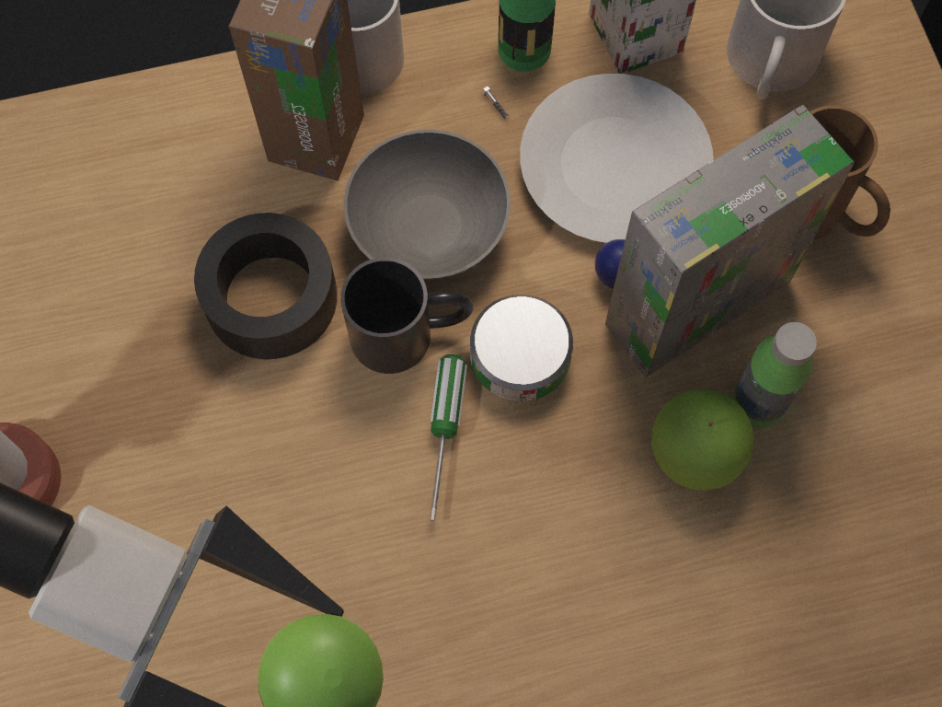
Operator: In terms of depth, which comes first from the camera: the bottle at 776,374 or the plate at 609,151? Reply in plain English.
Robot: The nearer one is the bottle.
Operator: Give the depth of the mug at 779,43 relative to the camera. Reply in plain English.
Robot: About 113.5 centimetres.
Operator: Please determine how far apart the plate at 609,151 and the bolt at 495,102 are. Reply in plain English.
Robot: Around 11.3 centimetres, point to point.
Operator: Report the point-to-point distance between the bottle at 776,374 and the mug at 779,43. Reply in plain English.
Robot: Roughly 31.0 centimetres in a straight line.
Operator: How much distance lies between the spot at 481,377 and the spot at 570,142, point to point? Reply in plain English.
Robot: Roughly 24.4 centimetres in a straight line.
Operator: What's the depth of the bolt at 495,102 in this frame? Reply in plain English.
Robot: Around 120.8 centimetres.
